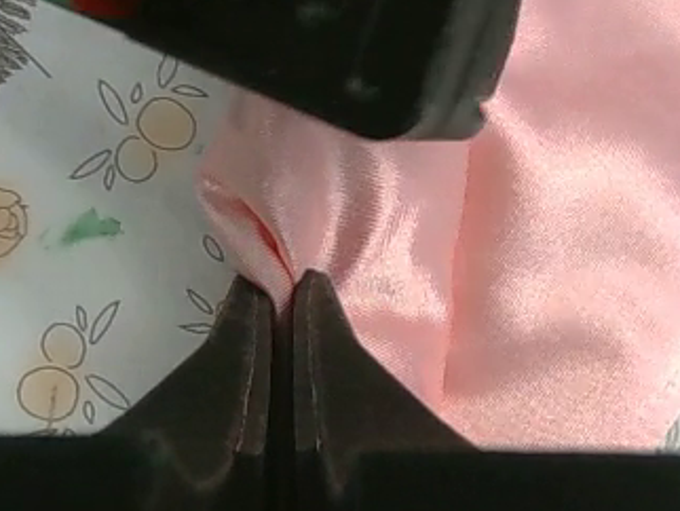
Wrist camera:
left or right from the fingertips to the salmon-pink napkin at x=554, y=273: right
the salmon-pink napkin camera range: 0.164 meters
